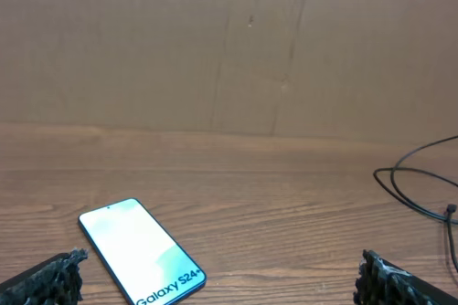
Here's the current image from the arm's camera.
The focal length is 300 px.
Operator: How far is the phone from the end of the gripper fingers (metres)?
Robot: 0.218m.
